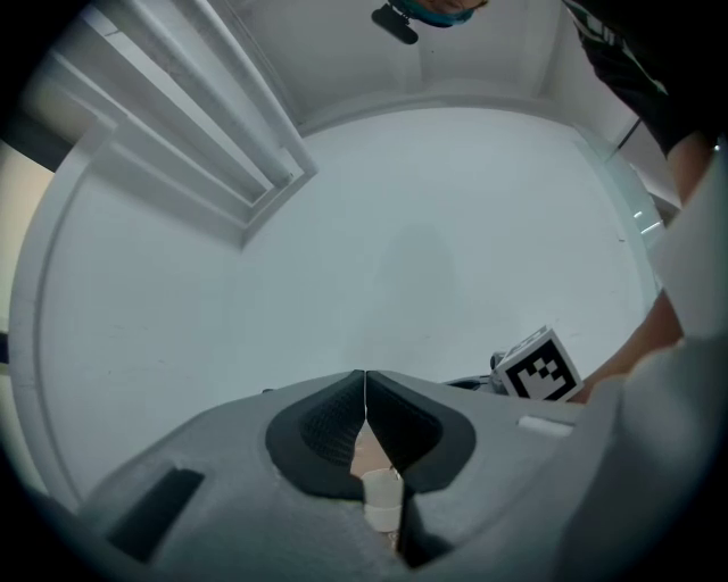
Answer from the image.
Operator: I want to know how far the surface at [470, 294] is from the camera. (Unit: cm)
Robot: Looks like 56.7 centimetres.
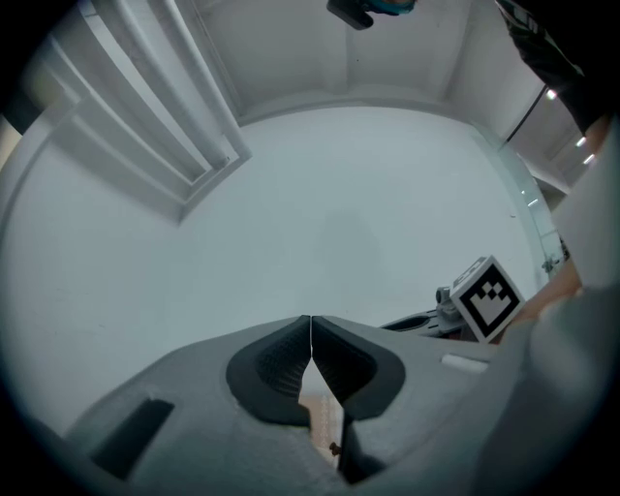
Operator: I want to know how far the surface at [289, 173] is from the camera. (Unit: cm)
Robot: Looks like 75.9 centimetres.
